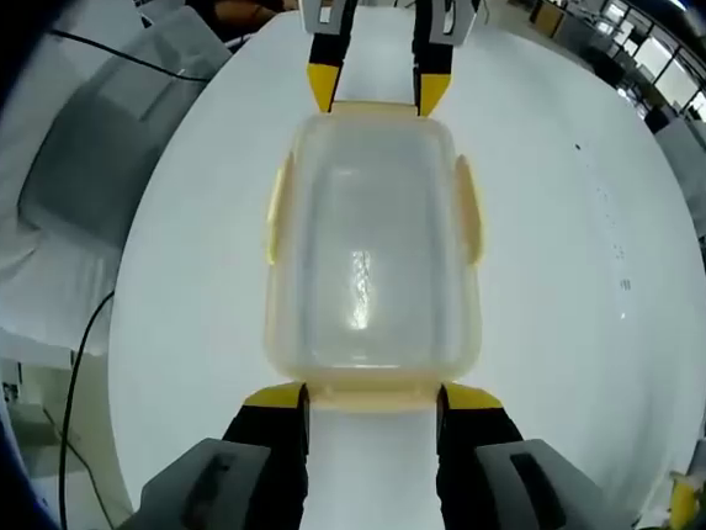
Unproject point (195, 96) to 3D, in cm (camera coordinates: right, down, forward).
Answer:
(-27.7, -29.0, 32.1)

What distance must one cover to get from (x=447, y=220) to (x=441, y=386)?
134 mm

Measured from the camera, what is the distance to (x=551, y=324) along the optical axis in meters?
0.180

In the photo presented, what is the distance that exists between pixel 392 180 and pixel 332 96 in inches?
3.29

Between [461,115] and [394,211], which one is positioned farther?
[461,115]

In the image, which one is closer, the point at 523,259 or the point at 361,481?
the point at 361,481

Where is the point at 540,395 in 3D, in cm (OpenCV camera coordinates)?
(16.0, 11.2, 16.2)

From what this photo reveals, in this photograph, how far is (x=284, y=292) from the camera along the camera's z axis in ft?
0.594

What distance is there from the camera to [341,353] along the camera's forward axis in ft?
0.537

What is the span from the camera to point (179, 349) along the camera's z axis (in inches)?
7.29

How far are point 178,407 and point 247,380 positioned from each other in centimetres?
8.4

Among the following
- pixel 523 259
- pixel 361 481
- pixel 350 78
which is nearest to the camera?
pixel 361 481

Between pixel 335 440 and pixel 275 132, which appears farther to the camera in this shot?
pixel 275 132

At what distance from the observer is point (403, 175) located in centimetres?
20.5

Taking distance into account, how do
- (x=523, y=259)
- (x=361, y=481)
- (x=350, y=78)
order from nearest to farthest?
(x=361, y=481) < (x=523, y=259) < (x=350, y=78)

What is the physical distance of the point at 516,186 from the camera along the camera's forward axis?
0.736 feet

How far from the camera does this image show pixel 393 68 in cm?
29.2

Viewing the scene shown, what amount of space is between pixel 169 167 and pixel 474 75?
44.8 cm

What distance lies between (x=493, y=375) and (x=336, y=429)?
128 mm

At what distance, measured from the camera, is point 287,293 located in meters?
0.180

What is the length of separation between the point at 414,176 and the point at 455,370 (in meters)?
0.155

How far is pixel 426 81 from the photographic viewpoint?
13.6 centimetres

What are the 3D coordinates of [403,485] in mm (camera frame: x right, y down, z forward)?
(36, 171, 147)
